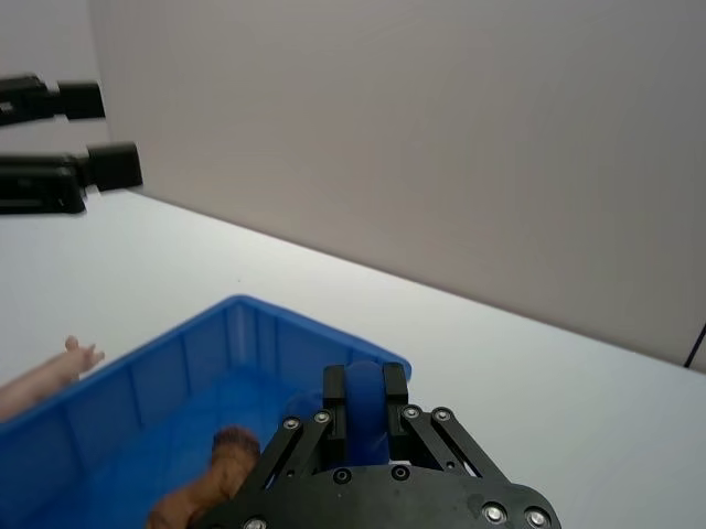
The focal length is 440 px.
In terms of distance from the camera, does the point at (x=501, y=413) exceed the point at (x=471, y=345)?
No.
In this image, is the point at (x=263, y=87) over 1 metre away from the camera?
No.
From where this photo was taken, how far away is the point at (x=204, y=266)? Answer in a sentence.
It's about 0.586 metres away.
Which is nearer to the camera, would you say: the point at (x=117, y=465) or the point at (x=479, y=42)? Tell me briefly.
Looks like the point at (x=117, y=465).
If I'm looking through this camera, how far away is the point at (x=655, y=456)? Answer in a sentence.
Its depth is about 0.353 metres.
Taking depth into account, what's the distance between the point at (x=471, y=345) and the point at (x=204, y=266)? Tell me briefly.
roughly 0.358 metres
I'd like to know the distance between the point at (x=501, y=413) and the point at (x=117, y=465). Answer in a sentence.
I'd say 0.310 metres.
